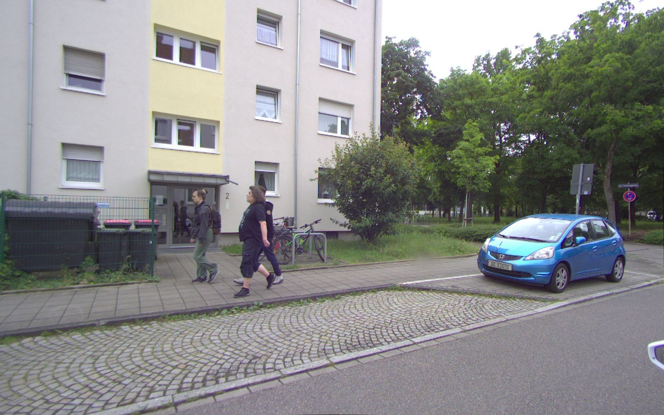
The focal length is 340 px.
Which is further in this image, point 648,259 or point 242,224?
point 648,259

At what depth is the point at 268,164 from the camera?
13.2 m

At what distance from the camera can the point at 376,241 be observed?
1133cm

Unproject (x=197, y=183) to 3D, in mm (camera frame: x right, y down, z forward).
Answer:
(-4820, -910, 11956)

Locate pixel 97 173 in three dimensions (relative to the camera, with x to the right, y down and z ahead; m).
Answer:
(-7.22, -1.06, 10.38)

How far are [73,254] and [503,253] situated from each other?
8.31m

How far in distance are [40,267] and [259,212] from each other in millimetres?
4000

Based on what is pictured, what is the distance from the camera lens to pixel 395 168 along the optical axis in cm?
1078

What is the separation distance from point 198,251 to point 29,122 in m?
7.14

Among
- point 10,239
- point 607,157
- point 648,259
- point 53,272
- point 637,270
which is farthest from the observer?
point 607,157

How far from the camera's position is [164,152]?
36.6 ft

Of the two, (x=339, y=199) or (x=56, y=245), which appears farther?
(x=339, y=199)

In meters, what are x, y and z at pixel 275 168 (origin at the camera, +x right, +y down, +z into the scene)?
(-2.32, -1.55, 13.28)

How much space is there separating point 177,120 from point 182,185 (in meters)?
2.24

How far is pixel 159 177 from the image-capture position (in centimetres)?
1019

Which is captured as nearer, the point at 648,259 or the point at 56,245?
the point at 56,245

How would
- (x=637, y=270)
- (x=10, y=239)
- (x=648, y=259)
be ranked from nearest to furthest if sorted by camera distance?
(x=10, y=239) → (x=637, y=270) → (x=648, y=259)

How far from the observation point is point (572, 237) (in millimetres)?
6993

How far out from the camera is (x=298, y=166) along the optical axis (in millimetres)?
13614

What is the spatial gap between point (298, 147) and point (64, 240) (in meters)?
8.82

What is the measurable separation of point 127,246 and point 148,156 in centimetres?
533

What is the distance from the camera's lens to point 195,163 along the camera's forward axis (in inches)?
459

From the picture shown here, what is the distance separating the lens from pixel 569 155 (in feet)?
71.6
